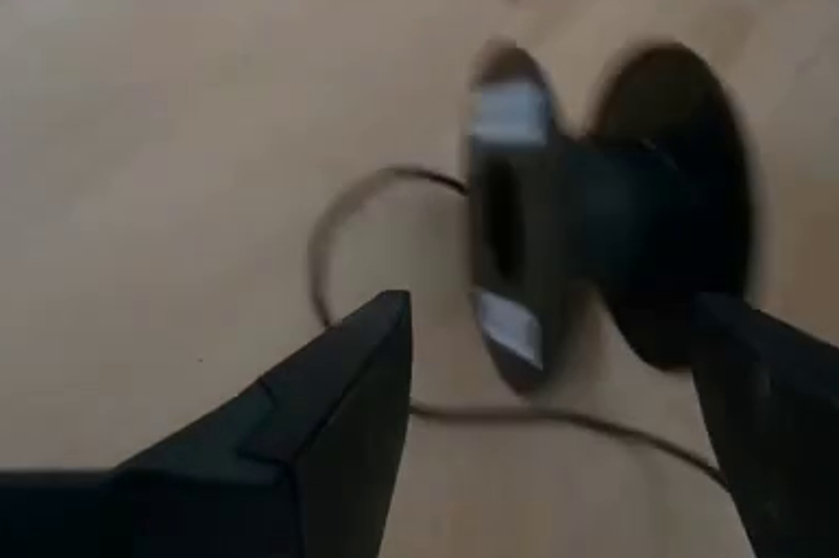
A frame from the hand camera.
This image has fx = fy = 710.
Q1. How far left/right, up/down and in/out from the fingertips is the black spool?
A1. 1.3 cm right, 0.8 cm up, 2.9 cm forward.

